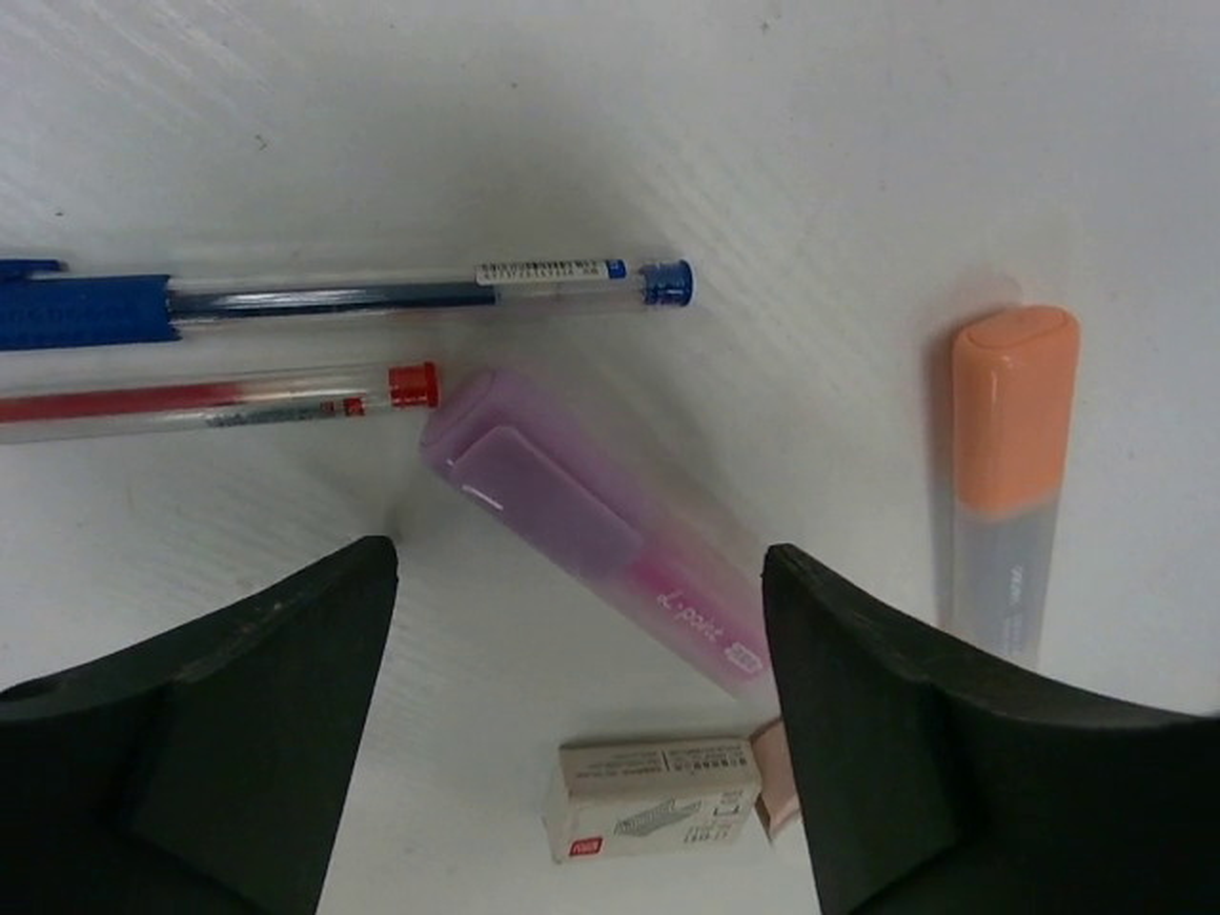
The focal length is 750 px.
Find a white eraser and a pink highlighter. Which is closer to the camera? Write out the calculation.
White eraser: at (658, 797), depth ≈ 19.2 cm
Pink highlighter: at (601, 536), depth ≈ 14.4 cm
Compare the depths: 14.4 < 19.2
Closer to the camera: pink highlighter
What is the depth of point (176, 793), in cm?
7.3
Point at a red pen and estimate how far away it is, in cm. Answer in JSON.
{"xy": [212, 399], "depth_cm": 12.5}
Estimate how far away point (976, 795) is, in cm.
6.3
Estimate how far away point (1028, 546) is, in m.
0.171
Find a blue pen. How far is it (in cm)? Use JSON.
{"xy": [345, 294], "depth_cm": 11.9}
